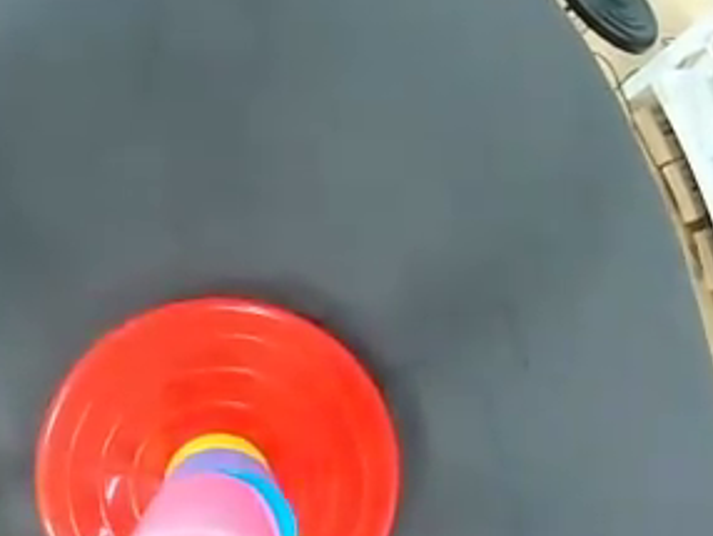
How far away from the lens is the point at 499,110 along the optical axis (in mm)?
324

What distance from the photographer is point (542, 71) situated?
0.347m

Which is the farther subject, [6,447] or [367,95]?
[367,95]

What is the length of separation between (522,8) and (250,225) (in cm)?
28.2

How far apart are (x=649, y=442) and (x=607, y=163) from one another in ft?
0.605

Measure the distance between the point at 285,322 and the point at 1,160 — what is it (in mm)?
182

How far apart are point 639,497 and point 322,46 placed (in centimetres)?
34.2

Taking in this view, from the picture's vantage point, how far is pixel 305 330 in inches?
9.27

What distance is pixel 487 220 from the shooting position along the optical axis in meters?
0.299

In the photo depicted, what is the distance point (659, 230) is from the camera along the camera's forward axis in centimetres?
33.9

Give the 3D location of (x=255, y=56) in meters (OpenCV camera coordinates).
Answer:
(-0.052, -0.127, 0.292)

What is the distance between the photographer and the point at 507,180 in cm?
31.0

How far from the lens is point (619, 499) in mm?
283

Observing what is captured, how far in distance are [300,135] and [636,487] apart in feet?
0.974

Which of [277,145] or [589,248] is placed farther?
[589,248]

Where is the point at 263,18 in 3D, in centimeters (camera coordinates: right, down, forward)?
(-4.8, -15.7, 30.1)

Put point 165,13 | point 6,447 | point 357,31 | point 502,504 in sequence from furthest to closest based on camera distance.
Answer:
point 357,31
point 165,13
point 502,504
point 6,447

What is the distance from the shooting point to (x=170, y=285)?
246 mm

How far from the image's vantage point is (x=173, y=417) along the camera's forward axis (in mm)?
209

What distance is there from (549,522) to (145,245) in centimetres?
27.0

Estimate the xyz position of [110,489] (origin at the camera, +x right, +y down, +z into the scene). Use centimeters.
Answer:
(-10.3, 9.5, 19.4)

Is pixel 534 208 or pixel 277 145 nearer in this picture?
pixel 277 145

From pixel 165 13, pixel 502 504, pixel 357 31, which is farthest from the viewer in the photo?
pixel 357 31
